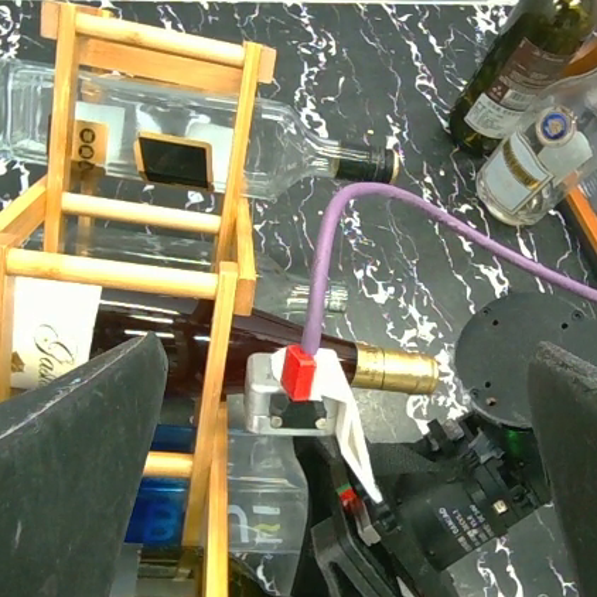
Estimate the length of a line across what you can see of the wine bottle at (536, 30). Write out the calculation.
Physical size ≈ 6.8 cm
Edge pixels: (511, 14), (572, 54)
Size in the image = sqrt((572 - 511)^2 + (54 - 14)^2) = 73 px
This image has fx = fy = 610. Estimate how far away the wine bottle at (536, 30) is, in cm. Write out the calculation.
Distance from the camera = focal length * physical size / size in the image = 610 * 6.8 / 73 = 56.8 cm
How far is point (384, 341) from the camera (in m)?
0.568
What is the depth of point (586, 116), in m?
0.544
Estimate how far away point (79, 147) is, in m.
0.395
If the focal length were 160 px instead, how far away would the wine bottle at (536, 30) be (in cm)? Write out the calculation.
Distance from the camera = focal length * physical size / size in the image = 160 * 6.8 / 73 = 14.9 cm
